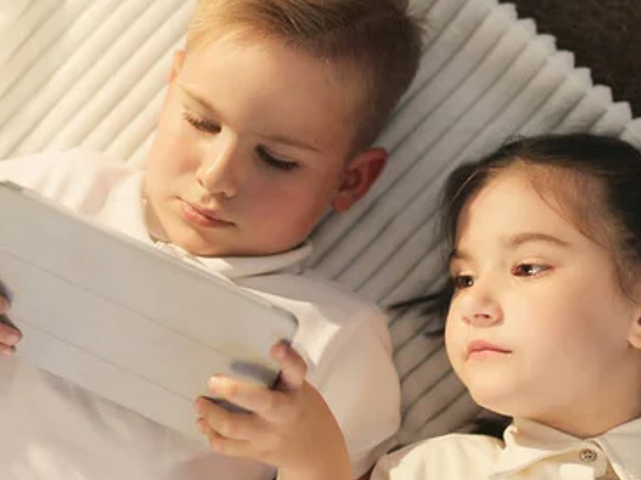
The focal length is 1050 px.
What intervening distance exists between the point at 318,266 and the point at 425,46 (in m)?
0.29

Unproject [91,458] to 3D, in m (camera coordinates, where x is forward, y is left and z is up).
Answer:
(1.01, 0.22, -0.21)

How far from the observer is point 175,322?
849 mm

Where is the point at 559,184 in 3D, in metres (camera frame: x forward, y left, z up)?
(1.03, -0.23, 0.05)

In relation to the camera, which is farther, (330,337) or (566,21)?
(566,21)

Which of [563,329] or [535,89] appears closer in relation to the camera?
[563,329]

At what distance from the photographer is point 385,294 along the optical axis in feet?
4.00

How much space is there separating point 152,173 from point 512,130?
0.44 m

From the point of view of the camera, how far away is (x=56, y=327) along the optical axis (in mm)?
890

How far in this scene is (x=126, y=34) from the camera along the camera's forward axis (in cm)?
121

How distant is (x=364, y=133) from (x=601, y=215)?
0.25 metres

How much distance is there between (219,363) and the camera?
856 mm

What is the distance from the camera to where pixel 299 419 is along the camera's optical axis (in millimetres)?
892

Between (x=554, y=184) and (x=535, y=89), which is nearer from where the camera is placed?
(x=554, y=184)

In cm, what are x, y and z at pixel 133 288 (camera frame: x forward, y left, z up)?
(84, 15, -4)

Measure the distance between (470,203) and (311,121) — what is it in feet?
0.62

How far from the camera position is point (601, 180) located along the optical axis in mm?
1043

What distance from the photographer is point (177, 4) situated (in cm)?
121

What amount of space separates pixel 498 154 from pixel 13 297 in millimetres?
526

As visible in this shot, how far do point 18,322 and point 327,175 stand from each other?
1.11 feet

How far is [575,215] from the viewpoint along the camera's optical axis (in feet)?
3.33
